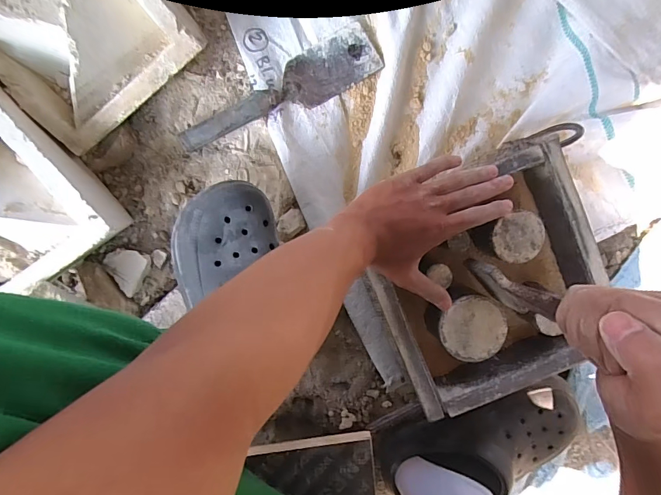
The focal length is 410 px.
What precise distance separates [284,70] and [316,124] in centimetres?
8.1

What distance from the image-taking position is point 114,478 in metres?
0.125

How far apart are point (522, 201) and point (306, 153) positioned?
26.9 cm

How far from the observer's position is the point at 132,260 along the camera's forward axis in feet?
1.708

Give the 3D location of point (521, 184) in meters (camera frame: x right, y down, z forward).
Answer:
(0.226, -0.075, 0.486)

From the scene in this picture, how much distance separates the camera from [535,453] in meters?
0.521

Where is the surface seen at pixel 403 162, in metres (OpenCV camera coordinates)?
(0.097, -0.114, 0.549)

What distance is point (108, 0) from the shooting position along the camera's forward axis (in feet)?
1.442

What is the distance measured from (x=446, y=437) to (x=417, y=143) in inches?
14.89

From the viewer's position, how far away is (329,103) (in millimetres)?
525

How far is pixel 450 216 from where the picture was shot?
39.5cm

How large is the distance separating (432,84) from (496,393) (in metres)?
0.384

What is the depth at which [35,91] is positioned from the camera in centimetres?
46.2

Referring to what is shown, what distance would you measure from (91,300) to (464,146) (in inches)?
20.24

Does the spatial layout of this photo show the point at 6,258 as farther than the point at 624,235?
No

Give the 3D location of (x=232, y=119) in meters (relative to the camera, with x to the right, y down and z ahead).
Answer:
(-0.118, -0.155, 0.496)

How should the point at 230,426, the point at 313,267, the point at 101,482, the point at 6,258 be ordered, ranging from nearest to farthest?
the point at 101,482
the point at 230,426
the point at 313,267
the point at 6,258

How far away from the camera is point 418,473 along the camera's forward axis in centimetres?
51.3

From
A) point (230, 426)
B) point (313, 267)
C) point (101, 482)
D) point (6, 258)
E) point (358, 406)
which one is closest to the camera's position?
point (101, 482)

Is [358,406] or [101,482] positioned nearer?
[101,482]

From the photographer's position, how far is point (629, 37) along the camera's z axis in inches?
19.84

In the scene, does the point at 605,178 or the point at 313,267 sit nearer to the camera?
the point at 313,267

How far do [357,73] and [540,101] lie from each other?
0.237 meters
